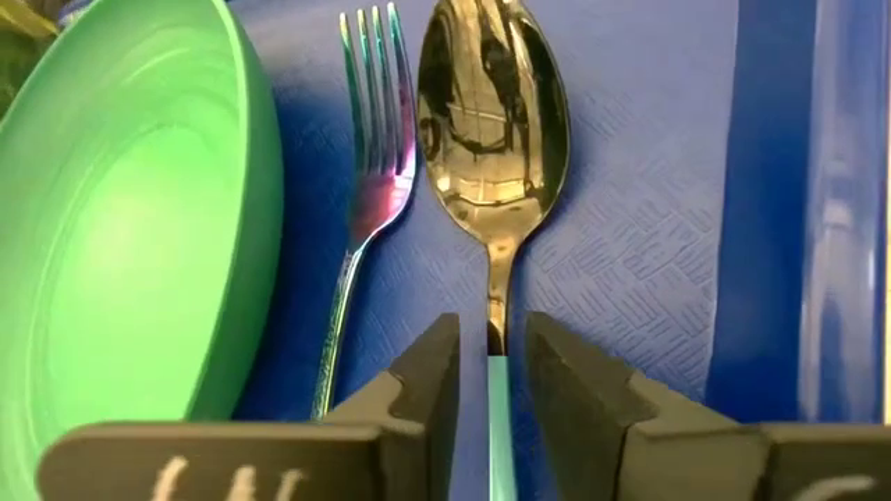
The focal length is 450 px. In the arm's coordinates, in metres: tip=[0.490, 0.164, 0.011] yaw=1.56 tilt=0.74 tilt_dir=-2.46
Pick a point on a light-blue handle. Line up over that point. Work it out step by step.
Light-blue handle: pixel (499, 466)
Going straight down, the gripper lands at: (493, 329)
Gap right in the image ~ 0.002 m
Gap up in the image ~ -0.031 m
Image right, in the arm's axes = (cos(yaw), sin(yaw)) = (cos(1.56), sin(1.56)) = (0.011, 1.000)
Image up, in the arm's axes = (-sin(yaw), cos(yaw)) = (-1.000, 0.011)
Move = gap right * image right + gap up * image up = 0.002 * (0.011, 1.000) + (-0.031) * (-1.000, 0.011) = (0.031, 0.002) m
New position = tip + move = (0.490, 0.164) + (0.031, 0.002) = (0.521, 0.166) m
Length of the move = sqrt(0.031**2 + 0.002**2) = 0.031 m
Lined up before moving (within 0.02 m)? 0.031 >= 0.02, so no
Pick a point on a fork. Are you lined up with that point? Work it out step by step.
Fork: pixel (382, 125)
Going straight down, the gripper lands at: (493, 329)
Gap right in the image ~ -0.039 m
Gap up in the image ~ 0.064 m
Image right, in the arm's axes = (cos(yaw), sin(yaw)) = (cos(1.56), sin(1.56)) = (0.011, 1.000)
Image up, in the arm's axes = (-sin(yaw), cos(yaw)) = (-1.000, 0.011)
Move = gap right * image right + gap up * image up = -0.039 * (0.011, 1.000) + 0.064 * (-1.000, 0.011) = (-0.064, -0.038) m
New position = tip + move = (0.490, 0.164) + (-0.064, -0.038) = (0.426, 0.126) m
Length of the move = sqrt((-0.064)**2 + (-0.038)**2) = 0.074 m
Lined up (within 0.02 m)? 0.074 >= 0.02, so no
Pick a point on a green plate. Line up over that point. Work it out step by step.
Green plate: pixel (141, 146)
Going straight down, the gripper lands at: (493, 329)
Gap right in the image ~ -0.178 m
Gap up in the image ~ 0.086 m
Image right, in the arm's axes = (cos(yaw), sin(yaw)) = (cos(1.56), sin(1.56)) = (0.011, 1.000)
Image up, in the arm's axes = (-sin(yaw), cos(yaw)) = (-1.000, 0.011)
Move = gap right * image right + gap up * image up = -0.178 * (0.011, 1.000) + 0.086 * (-1.000, 0.011) = (-0.088, -0.177) m
New position = tip + move = (0.490, 0.164) + (-0.088, -0.177) = (0.402, -0.013) m
Length of the move = sqrt((-0.088)**2 + (-0.177)**2) = 0.198 m
Lined up before moving (within 0.02 m)? 0.198 >= 0.02, so no
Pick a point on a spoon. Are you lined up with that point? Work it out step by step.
Spoon: pixel (493, 112)
Going straight down, the gripper lands at: (493, 329)
Gap right in the image ~ 0.004 m
Gap up in the image ~ 0.054 m
Image right, in the arm's axes = (cos(yaw), sin(yaw)) = (cos(1.56), sin(1.56)) = (0.011, 1.000)
Image up, in the arm's axes = (-sin(yaw), cos(yaw)) = (-1.000, 0.011)
Move = gap right * image right + gap up * image up = 0.004 * (0.011, 1.000) + 0.054 * (-1.000, 0.011) = (-0.054, 0.005) m
New position = tip + move = (0.490, 0.164) + (-0.054, 0.005) = (0.436, 0.169) m
Length of the move = sqrt((-0.054)**2 + 0.005**2) = 0.054 m
Lined up (within 0.02 m)? 0.054 >= 0.02, so no
